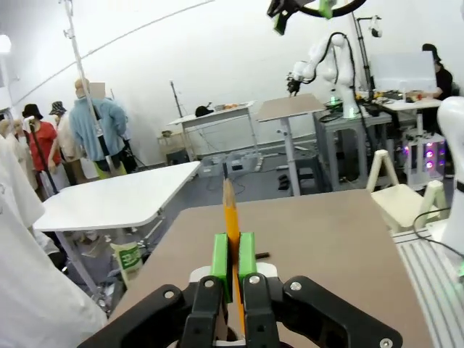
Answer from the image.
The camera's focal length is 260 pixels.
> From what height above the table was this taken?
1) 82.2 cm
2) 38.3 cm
2
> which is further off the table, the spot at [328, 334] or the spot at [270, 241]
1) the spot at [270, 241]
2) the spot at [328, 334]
2
